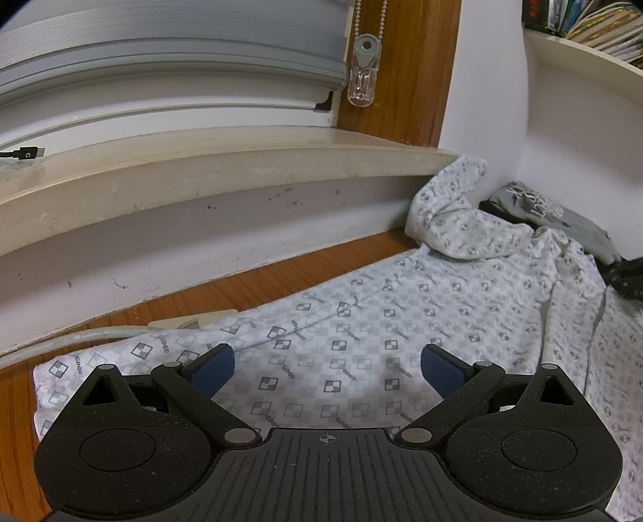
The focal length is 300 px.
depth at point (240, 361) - 0.161 m
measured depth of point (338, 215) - 0.309 m
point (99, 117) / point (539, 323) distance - 0.439 m
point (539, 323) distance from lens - 0.233 m
